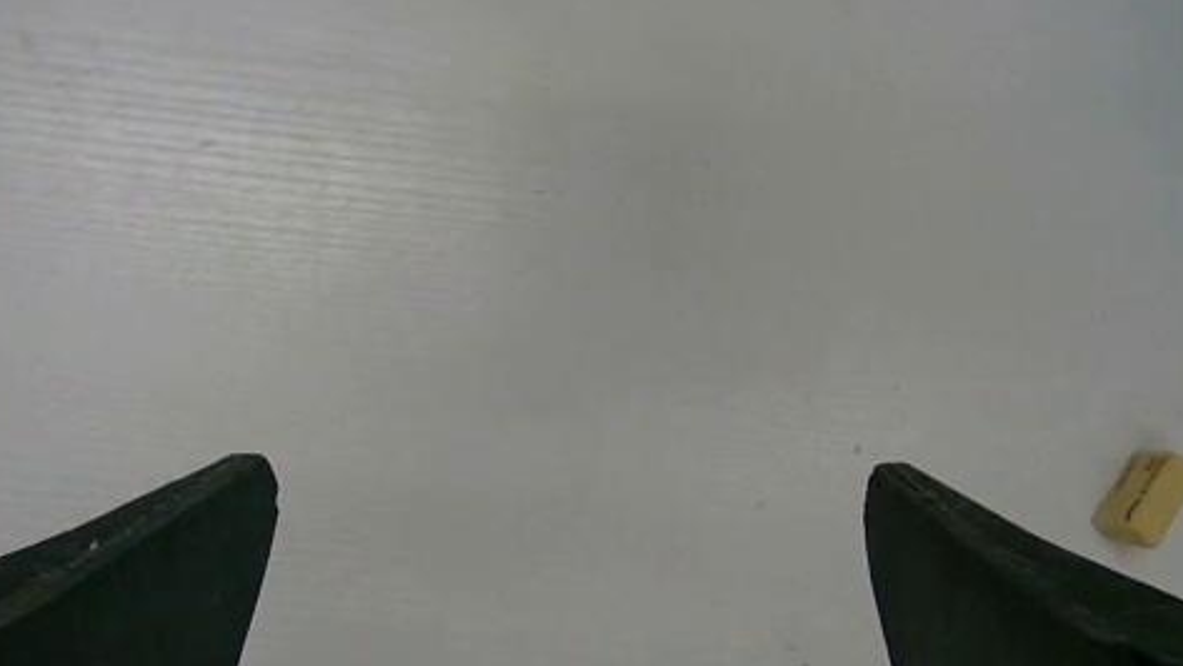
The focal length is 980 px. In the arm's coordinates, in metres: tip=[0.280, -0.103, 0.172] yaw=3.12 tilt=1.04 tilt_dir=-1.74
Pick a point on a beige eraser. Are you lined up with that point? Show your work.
Beige eraser: at (1141, 507)
Going straight down, the gripper lands at: (464, 490)
Offset right in the image: about 0.224 m
Offset up in the image: about -0.006 m
Image right, in the arm's axes = (cos(yaw), sin(yaw)) = (cos(3.12), sin(3.12)) = (-1.000, 0.022)
Image up, in the arm's axes = (-sin(yaw), cos(yaw)) = (-0.022, -1.000)
Move = offset right * image right + offset up * image up = 0.224 * (-1.000, 0.022) + (-0.006) * (-0.022, -1.000) = (-0.224, 0.011) m
Target = tip + move = (0.280, -0.103) + (-0.224, 0.011) = (0.056, -0.092) m
Distance to move = sqrt((-0.224)^2 + 0.011^2) = 0.224 m
Lined up (within 0.02 m)? 0.224 >= 0.02, so no
